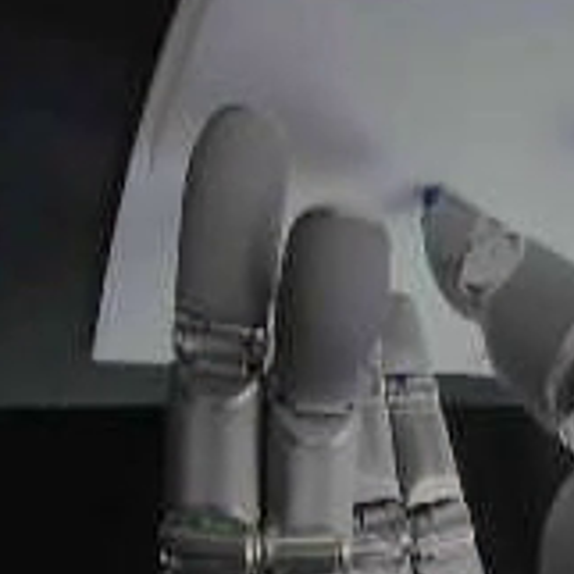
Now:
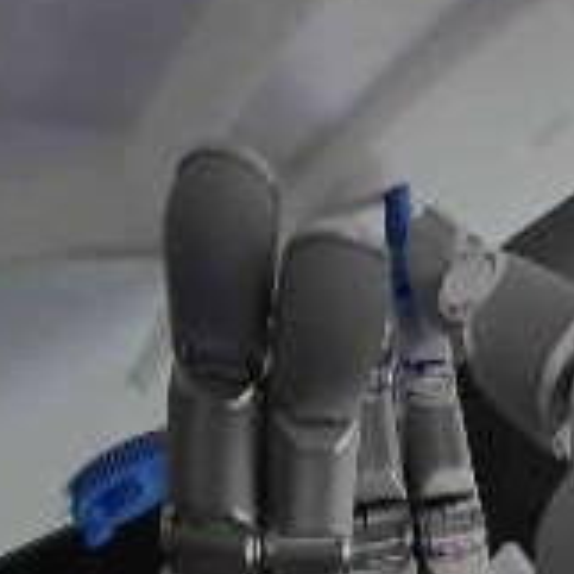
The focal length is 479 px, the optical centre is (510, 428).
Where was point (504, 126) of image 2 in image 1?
out of view
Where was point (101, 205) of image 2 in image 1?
out of view
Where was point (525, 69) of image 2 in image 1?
out of view
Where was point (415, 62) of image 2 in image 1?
out of view
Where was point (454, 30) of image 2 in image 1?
out of view
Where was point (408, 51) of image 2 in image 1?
out of view
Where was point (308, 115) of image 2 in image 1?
out of view
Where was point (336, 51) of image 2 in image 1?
out of view
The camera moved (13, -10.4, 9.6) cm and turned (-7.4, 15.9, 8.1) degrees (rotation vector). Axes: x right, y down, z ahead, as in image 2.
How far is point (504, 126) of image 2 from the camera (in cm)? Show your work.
In image 1: out of view, so can't triangulate
Depth by eye: about 12.8 cm
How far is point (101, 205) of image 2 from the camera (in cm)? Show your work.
In image 1: out of view, so can't triangulate
Depth by eye: about 6.7 cm
